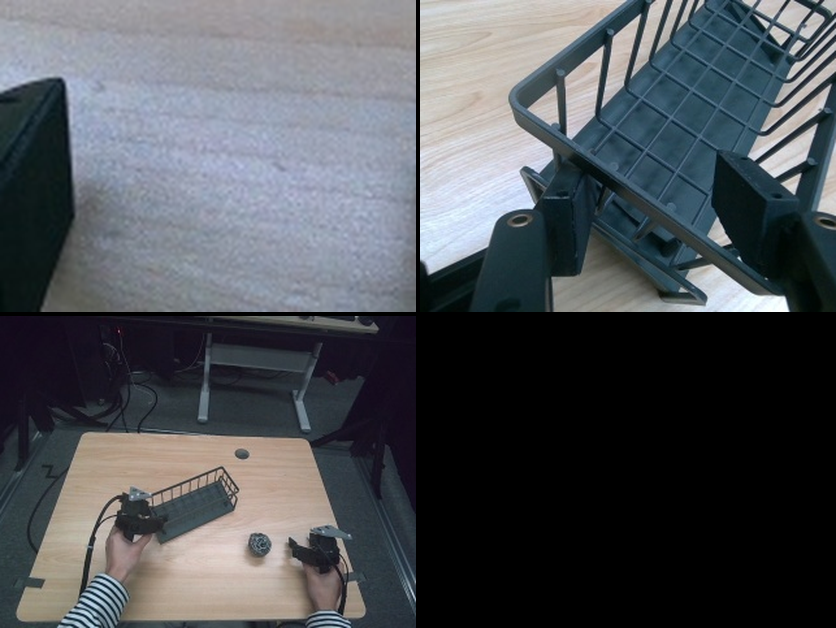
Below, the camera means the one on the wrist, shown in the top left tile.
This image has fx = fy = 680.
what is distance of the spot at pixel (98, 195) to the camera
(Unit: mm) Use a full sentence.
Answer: Looking through the camera, the spot at pixel (98, 195) is about 109 mm away.
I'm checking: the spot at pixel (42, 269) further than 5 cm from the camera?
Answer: Yep.
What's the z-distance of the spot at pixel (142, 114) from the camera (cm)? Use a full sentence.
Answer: Relative to the camera, the spot at pixel (142, 114) sits at a depth of 11.5 cm.
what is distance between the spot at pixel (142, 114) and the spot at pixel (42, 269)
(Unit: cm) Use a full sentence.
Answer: Taking depth into account, the spot at pixel (142, 114) and the spot at pixel (42, 269) are 4.0 cm apart.
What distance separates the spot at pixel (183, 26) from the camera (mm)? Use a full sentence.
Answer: The distance between the lens and the spot at pixel (183, 26) is 122 mm.
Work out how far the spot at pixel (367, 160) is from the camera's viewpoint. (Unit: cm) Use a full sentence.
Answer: The range from the camera to the spot at pixel (367, 160) is 11.1 cm.
